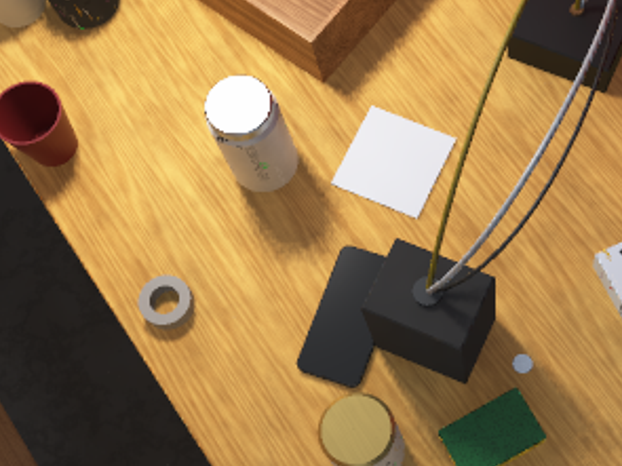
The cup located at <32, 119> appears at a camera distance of one hundred thirty-two centimetres.
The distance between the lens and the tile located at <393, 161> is one hundred twenty-six centimetres.
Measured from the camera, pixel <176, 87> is one hundred thirty-four centimetres away.
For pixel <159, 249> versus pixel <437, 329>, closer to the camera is pixel <437, 329>.
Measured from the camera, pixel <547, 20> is one hundred twenty-four centimetres away.
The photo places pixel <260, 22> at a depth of one hundred twenty-nine centimetres.
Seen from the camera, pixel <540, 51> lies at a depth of one hundred twenty-four centimetres.
